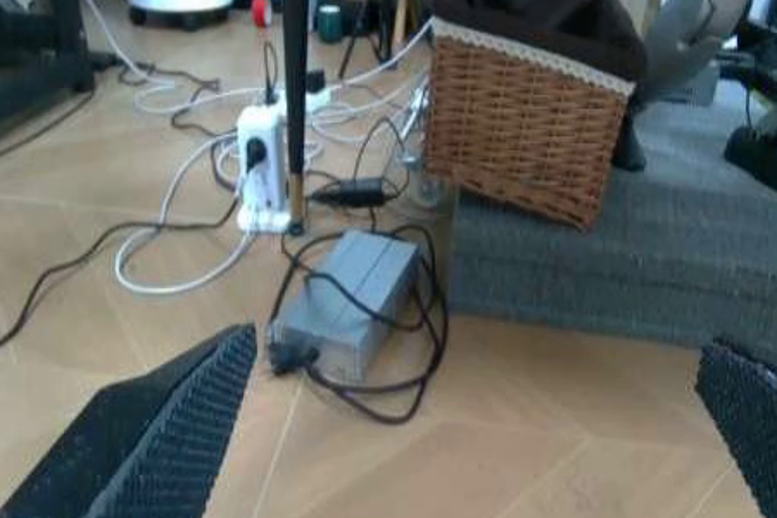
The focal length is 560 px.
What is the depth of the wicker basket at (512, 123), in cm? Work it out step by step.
Physical span ≈ 27.3 cm
Edges: (431, 96), (610, 156)
Span in the image = √((610 - 431)² + (156 - 96)²) = 189 px
Distance = focal length · physical span / span in the image = 560 · 27.3 / 189 = 80.9 cm
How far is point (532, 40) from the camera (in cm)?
77.4
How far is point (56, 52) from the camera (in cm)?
151.5
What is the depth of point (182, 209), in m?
1.08
